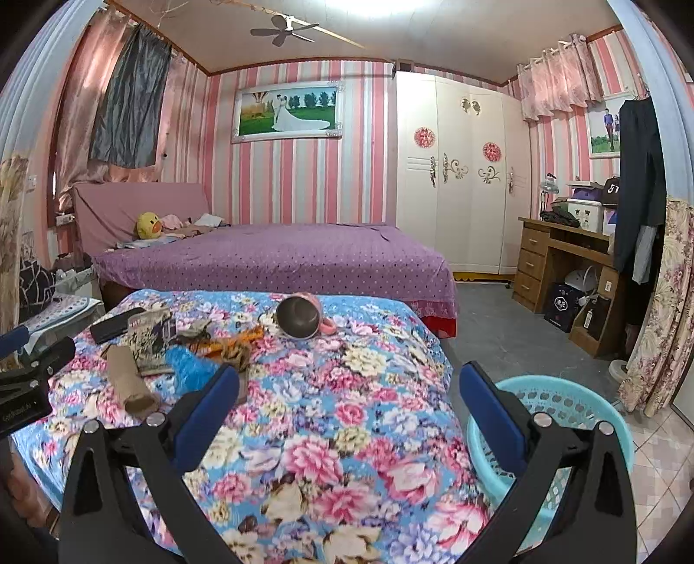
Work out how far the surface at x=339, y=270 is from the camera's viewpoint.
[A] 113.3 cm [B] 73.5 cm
[A] 113.3 cm
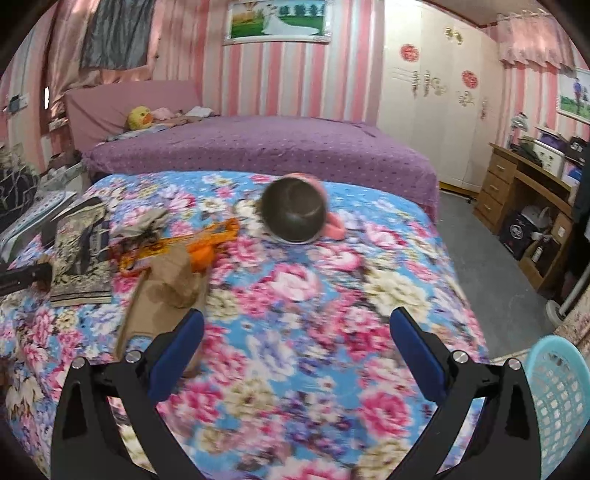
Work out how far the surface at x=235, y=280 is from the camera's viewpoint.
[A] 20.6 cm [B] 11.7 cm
[A] 20.6 cm
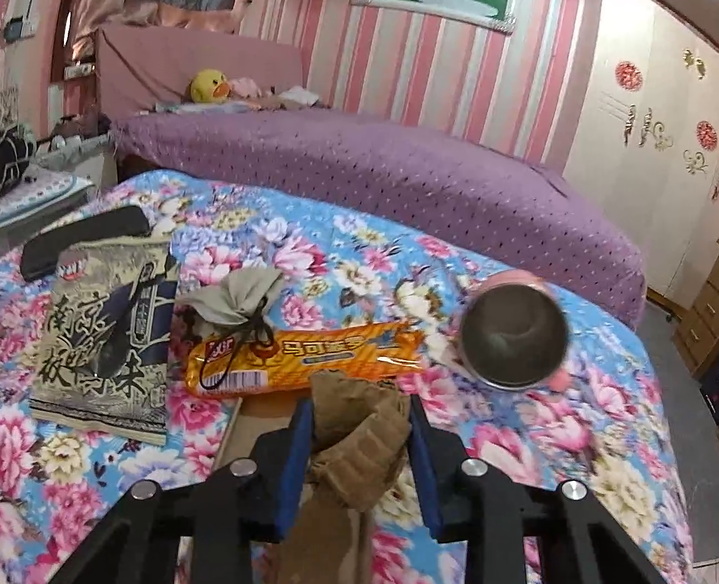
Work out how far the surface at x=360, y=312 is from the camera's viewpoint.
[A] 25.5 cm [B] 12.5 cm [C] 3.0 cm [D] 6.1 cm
[A] 25.5 cm
